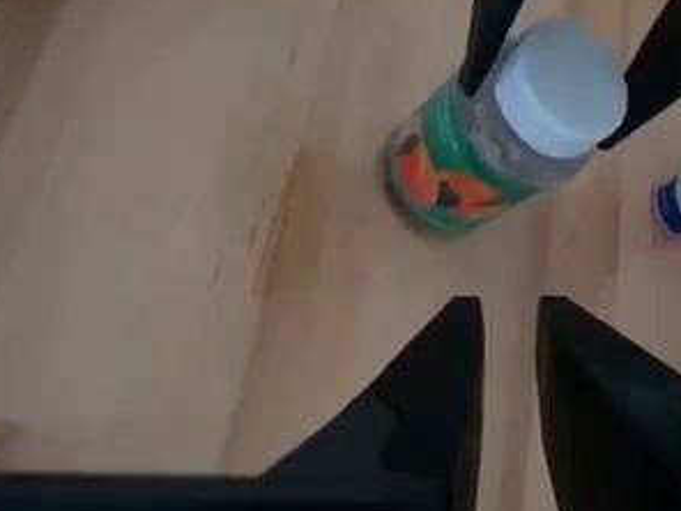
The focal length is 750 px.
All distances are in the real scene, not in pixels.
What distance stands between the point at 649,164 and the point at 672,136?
3.1 cm

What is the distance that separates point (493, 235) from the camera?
37.0 centimetres

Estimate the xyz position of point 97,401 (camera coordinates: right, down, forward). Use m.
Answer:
(-0.087, 0.053, 0.292)

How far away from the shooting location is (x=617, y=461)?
0.071 metres

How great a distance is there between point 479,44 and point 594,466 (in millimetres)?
203

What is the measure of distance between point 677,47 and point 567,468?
0.707ft

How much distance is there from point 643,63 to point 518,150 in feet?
0.200

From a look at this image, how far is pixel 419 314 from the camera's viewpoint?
0.345 metres

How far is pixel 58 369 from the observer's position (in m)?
0.290

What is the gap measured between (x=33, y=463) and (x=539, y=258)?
0.239m

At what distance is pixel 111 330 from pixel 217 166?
8.0cm

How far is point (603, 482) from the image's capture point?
0.248ft

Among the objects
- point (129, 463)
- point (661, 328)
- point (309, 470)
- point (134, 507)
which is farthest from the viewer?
point (661, 328)

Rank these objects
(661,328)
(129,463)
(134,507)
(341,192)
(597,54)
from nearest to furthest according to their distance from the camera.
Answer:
(134,507) → (597,54) → (129,463) → (341,192) → (661,328)

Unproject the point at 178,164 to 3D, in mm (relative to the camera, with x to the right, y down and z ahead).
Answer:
(-66, -39, 324)

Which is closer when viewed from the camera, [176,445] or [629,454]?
[629,454]

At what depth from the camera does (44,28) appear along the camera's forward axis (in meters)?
0.319

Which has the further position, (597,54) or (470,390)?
(597,54)

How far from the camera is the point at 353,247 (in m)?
0.342

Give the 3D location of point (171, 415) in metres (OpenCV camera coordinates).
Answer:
(-0.062, 0.060, 0.299)

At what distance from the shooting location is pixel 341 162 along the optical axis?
35.1cm

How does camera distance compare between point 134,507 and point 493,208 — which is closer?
point 134,507

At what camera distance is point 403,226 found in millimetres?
354
